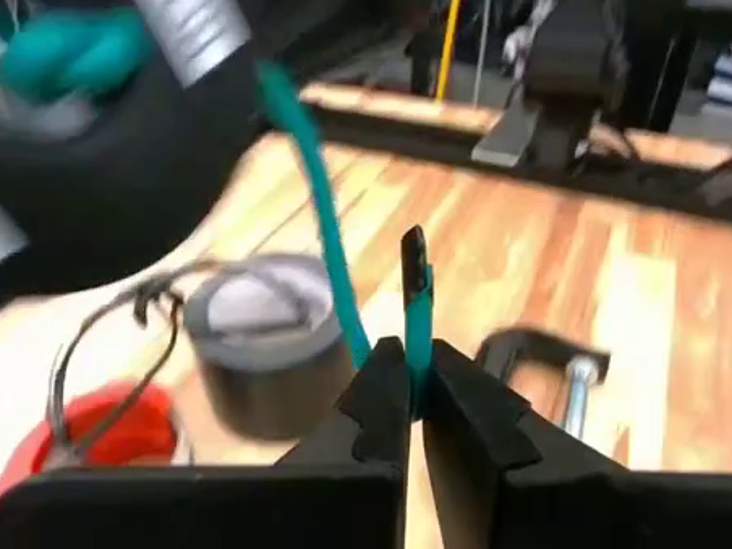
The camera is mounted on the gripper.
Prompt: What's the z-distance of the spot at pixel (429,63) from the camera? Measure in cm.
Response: It's about 213.2 cm away.

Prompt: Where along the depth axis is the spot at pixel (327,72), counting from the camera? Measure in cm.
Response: Approximately 11.7 cm.

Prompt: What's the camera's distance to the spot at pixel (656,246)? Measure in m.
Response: I'd estimate 0.475 m.

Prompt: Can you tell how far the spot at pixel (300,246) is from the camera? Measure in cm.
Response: 49.1 cm, roughly.

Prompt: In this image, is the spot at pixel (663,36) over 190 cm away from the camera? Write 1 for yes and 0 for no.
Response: 0

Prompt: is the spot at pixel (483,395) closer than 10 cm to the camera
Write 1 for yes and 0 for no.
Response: 1

